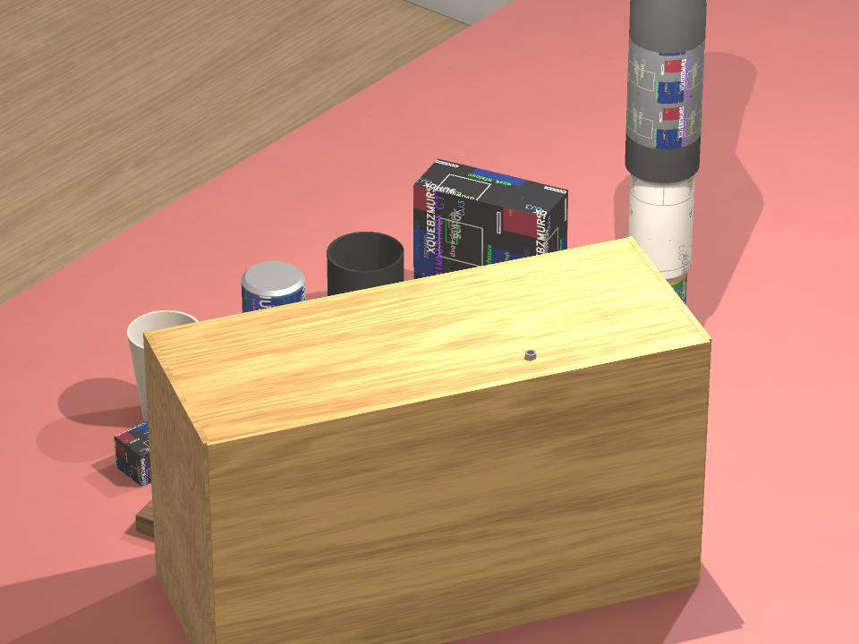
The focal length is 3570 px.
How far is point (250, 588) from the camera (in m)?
3.270
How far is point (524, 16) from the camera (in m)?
4.433
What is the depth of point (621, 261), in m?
3.423
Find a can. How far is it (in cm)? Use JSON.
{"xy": [663, 223], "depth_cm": 364.9}
